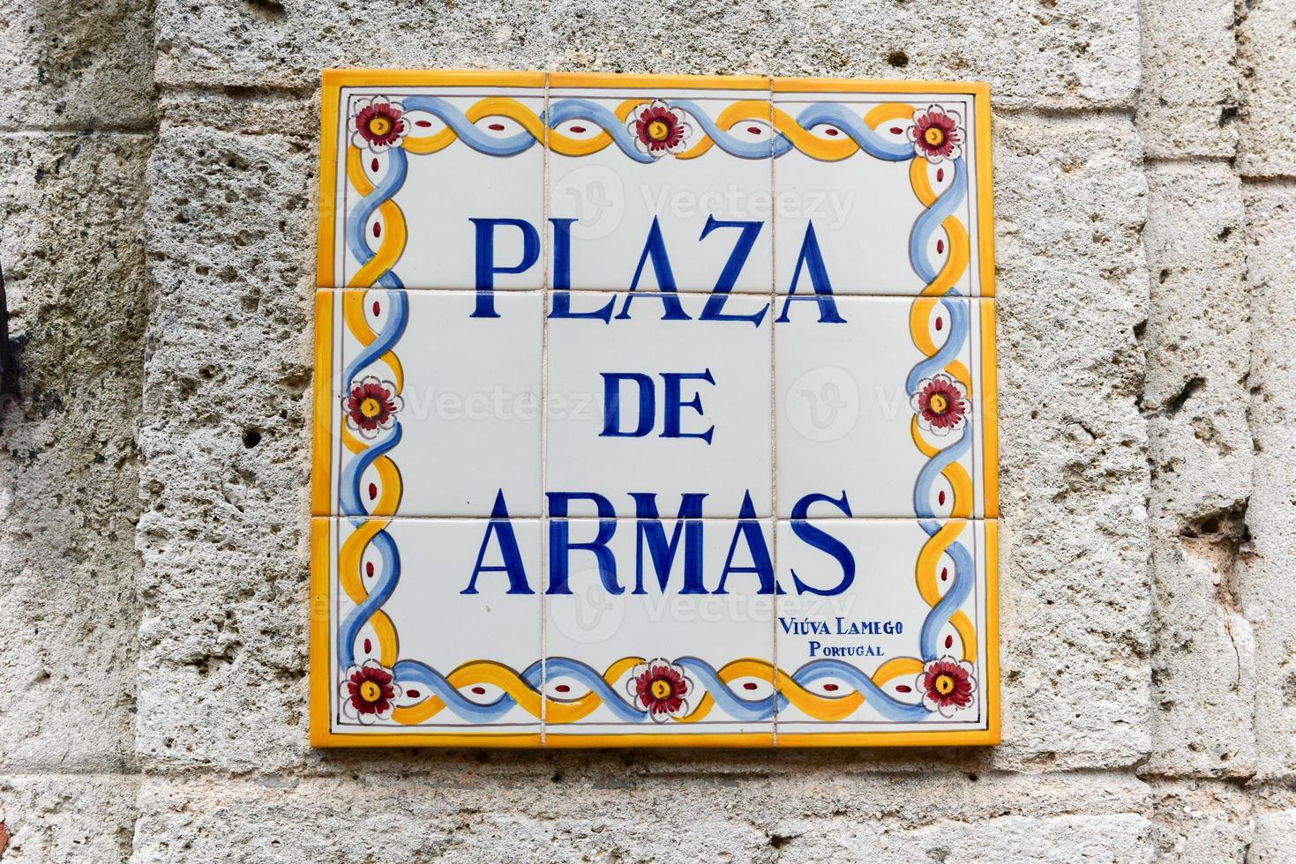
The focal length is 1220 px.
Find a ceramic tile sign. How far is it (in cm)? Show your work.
Pixel: (654, 413)
Edges: (317, 331), (995, 496)
Span in the image = √((995 - 317)² + (496 - 331)²) = 698 px
True span ≈ 44.8 cm
Depth = focal length · true span / span in the image = 1220 · 44.8 / 698 = 78.3 cm
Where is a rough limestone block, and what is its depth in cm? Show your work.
Pixel: (1072, 441)
Edges: (1067, 119), (1077, 762)
Span in the image = √((1077 - 1067)² + (762 - 119)²) = 643 px
True span ≈ 41.9 cm
Depth = focal length · true span / span in the image = 1220 · 41.9 / 643 = 79.5 cm
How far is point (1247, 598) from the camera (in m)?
0.83
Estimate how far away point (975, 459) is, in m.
0.79
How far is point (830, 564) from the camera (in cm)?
78.1
